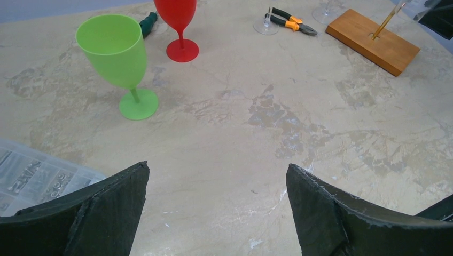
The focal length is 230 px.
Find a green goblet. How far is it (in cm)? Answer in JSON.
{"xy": [109, 37], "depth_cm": 34.4}
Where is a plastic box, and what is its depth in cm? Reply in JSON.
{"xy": [40, 177], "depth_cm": 32.8}
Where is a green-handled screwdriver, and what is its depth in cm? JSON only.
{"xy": [147, 23], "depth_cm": 53.3}
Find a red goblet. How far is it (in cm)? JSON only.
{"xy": [178, 12], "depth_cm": 40.8}
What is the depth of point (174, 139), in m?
0.420
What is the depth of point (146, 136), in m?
0.418
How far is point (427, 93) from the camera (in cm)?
53.6
